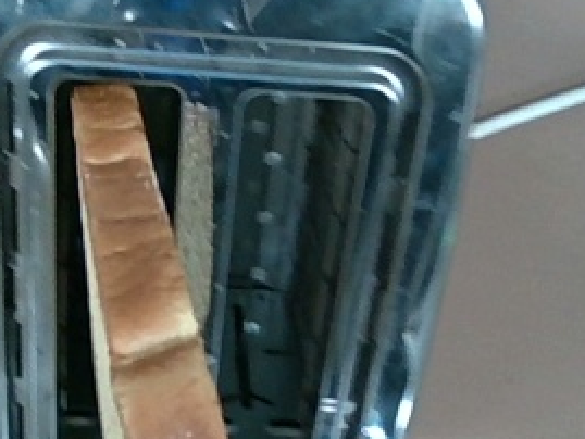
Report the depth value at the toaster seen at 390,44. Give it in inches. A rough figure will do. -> 9
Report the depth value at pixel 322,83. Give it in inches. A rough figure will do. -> 9
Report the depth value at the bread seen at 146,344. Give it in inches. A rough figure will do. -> 6
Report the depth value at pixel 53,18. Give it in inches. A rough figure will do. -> 9
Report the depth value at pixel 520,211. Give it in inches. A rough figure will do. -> 18
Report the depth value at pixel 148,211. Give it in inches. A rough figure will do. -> 8
